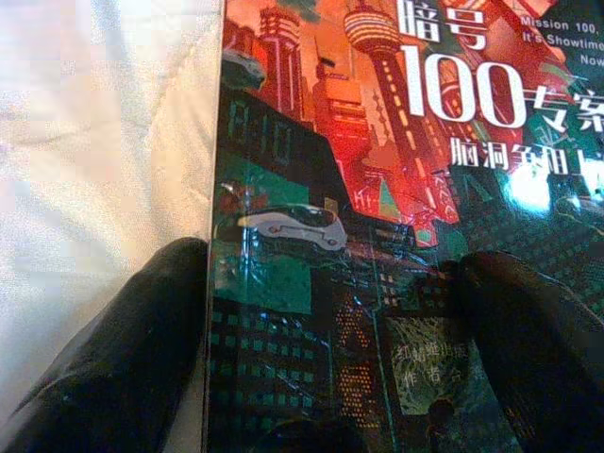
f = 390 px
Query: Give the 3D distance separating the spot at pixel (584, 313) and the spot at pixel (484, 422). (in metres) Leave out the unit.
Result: 0.038
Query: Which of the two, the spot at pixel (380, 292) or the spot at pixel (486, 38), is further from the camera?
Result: spot at pixel (486, 38)
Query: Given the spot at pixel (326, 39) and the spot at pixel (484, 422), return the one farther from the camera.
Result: spot at pixel (326, 39)
